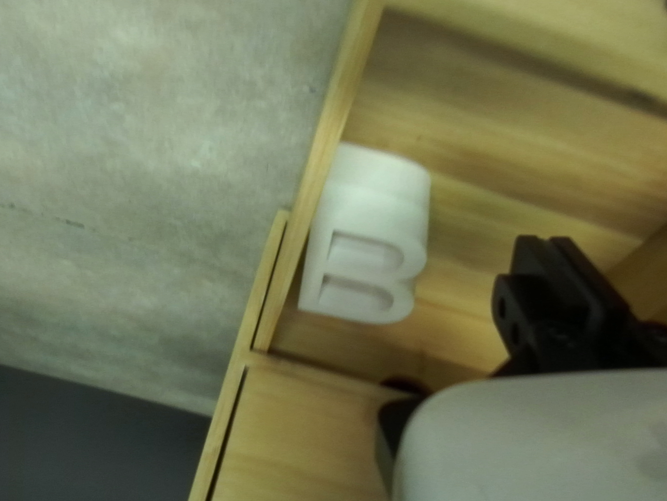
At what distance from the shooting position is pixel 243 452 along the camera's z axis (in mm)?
190

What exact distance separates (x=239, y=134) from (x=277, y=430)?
12.5 centimetres

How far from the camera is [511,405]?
7.6 centimetres

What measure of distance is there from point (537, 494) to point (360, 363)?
18.1cm

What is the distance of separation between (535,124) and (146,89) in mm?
155

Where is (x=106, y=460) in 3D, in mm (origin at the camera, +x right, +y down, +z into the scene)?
(-240, 222, 543)

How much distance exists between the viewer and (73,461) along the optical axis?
537mm

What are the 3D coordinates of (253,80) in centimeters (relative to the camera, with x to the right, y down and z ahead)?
(-3.1, -6.7, 20.4)

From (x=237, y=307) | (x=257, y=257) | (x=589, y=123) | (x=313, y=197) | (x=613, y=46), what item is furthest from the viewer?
(x=237, y=307)

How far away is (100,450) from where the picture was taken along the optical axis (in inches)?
21.50

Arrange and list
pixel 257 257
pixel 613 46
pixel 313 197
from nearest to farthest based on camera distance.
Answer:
pixel 613 46 < pixel 313 197 < pixel 257 257

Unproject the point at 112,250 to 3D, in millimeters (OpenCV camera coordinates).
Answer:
(-139, 0, 325)

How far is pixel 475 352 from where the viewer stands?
0.881 ft

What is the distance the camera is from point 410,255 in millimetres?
194

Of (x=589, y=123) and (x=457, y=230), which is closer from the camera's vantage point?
(x=589, y=123)

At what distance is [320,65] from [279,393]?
0.127 meters

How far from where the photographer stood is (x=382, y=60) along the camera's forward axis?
0.177 m

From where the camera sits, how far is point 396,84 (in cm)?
18.3

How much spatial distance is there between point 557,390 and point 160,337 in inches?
15.20

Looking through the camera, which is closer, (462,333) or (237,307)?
(462,333)

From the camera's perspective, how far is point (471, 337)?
0.273 meters

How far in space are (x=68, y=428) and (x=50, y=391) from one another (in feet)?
0.147

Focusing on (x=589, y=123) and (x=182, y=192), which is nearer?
(x=589, y=123)
